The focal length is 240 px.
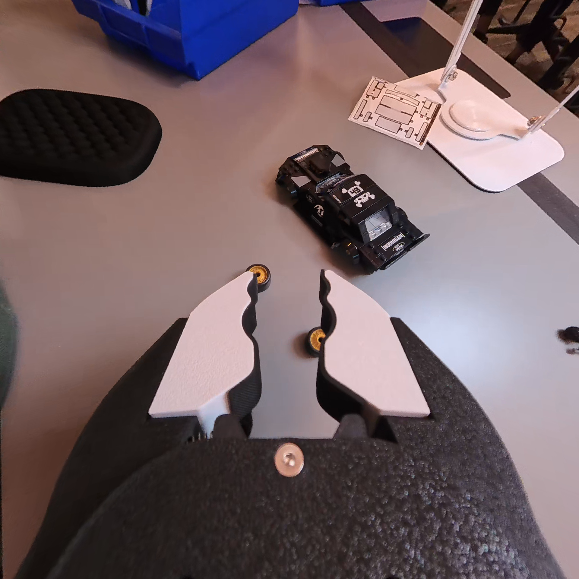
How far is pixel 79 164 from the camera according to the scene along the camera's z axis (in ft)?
0.815

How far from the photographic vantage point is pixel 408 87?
36.4cm

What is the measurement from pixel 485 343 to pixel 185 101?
44.9cm

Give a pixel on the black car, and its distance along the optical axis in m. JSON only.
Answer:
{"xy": [347, 207], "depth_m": 0.222}

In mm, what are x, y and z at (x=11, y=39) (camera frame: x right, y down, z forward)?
(-401, -360, 350)

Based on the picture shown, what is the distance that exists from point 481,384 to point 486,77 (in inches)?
19.31

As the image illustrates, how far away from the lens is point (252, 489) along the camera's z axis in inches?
1.79

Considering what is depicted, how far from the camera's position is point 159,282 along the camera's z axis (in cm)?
22.5

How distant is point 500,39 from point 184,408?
10.442 feet

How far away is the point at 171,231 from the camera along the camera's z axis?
0.246 metres

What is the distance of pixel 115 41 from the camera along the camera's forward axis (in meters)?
0.365

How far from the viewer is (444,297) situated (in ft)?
0.781

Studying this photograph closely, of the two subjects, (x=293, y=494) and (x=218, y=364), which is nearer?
(x=293, y=494)

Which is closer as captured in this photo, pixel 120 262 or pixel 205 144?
pixel 120 262

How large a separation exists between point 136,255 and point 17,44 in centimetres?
41.3

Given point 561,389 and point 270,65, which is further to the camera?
point 270,65

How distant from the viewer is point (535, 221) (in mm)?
283

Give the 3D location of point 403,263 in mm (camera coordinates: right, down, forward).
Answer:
(118, -27, 250)
